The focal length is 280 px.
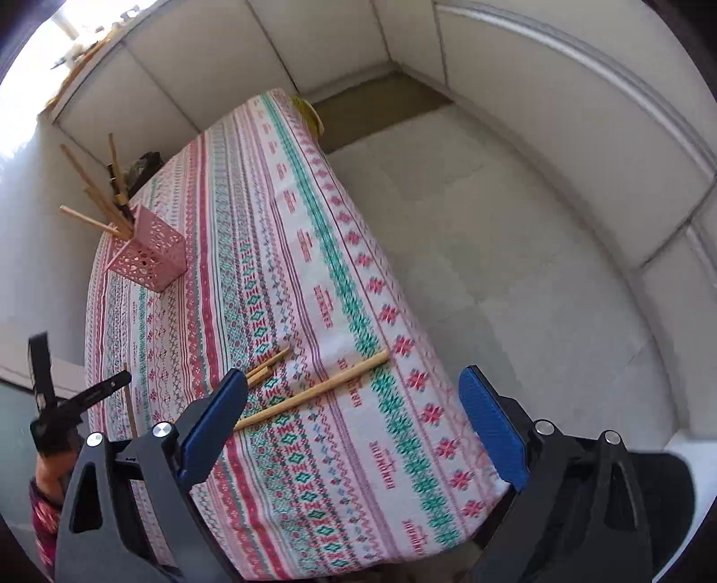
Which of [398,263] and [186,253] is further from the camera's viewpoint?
[398,263]

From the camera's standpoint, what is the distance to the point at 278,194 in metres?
0.314

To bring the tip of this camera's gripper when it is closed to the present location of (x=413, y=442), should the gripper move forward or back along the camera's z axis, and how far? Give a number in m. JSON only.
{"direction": "forward", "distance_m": 0.049}

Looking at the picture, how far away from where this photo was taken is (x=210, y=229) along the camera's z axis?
0.339m

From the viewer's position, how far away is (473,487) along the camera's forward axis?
152 mm

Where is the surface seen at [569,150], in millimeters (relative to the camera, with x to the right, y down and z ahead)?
(439, -299, 373)

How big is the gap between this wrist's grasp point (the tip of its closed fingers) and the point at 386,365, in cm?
8.2

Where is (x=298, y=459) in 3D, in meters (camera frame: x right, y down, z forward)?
(-0.047, 0.135, 0.199)

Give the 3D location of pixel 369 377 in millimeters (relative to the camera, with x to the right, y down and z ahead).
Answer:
(12, 62, 206)

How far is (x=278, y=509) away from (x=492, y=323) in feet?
1.543

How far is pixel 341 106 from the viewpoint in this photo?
869 mm

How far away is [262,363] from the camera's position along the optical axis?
0.235 meters

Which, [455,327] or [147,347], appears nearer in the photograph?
[147,347]

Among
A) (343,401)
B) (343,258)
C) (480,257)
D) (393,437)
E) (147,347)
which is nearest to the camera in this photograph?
(393,437)

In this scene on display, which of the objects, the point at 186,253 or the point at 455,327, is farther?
the point at 455,327

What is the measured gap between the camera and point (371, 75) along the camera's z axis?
867 mm

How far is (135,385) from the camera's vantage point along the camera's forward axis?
0.289 m

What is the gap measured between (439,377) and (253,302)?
0.620ft

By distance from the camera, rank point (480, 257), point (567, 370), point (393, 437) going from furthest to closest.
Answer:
point (480, 257)
point (567, 370)
point (393, 437)

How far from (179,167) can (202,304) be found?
1.227ft

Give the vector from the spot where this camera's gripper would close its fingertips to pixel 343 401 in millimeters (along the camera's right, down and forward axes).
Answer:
(-10, 45, 76)

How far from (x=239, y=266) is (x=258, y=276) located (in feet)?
0.125

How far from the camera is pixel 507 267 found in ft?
1.676

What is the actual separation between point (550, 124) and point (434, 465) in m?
0.631

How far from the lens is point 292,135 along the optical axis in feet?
1.183

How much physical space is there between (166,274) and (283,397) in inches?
9.55

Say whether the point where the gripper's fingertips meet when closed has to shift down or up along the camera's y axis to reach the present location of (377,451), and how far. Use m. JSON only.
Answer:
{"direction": "down", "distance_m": 0.079}
